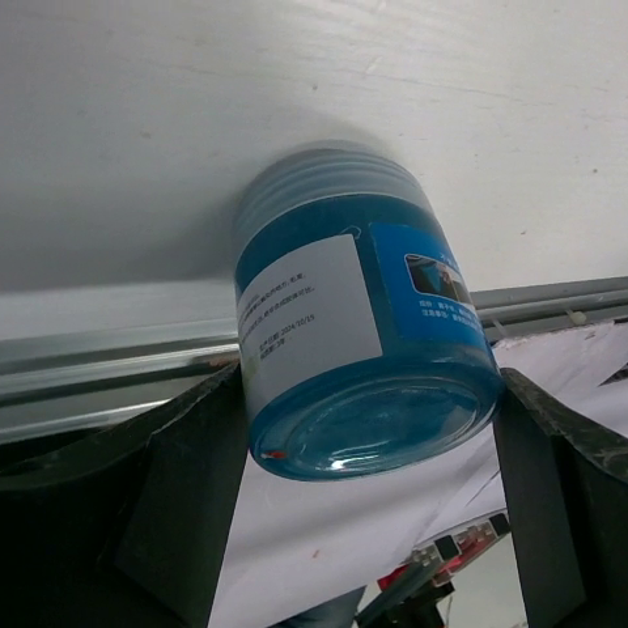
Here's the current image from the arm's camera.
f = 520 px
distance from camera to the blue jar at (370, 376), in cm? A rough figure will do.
11

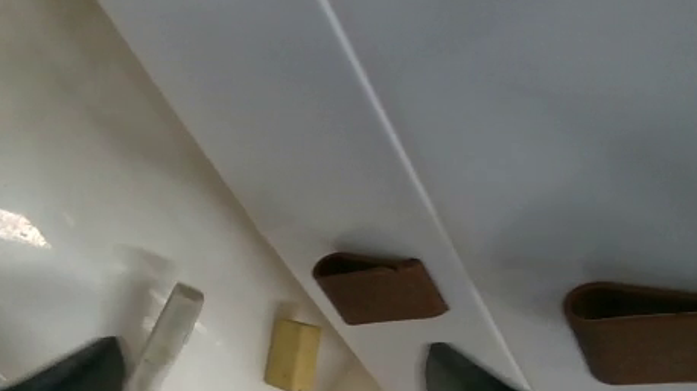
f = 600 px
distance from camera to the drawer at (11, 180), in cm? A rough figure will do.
22

